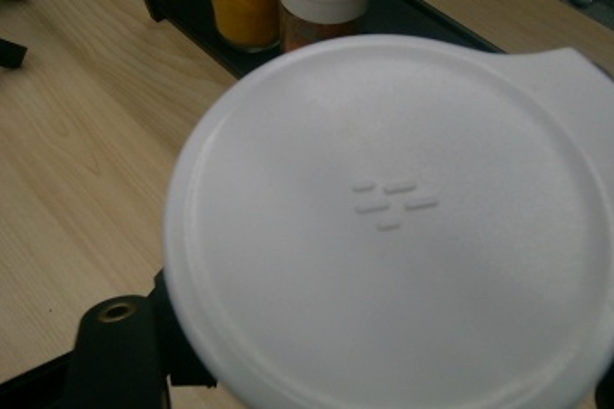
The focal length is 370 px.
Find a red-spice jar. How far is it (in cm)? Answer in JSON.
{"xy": [316, 21], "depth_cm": 23.0}
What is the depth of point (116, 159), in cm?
29.1
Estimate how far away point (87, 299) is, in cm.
24.4
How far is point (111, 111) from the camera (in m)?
0.310
